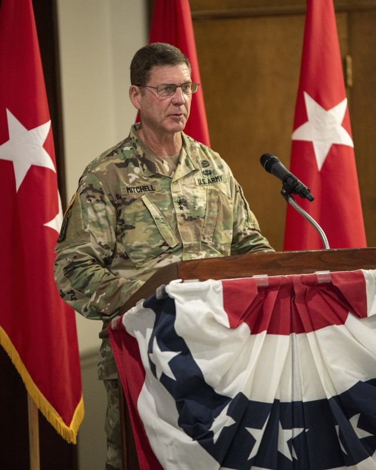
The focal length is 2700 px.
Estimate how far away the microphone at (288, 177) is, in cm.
779.2
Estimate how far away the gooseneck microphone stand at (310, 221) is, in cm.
776.9
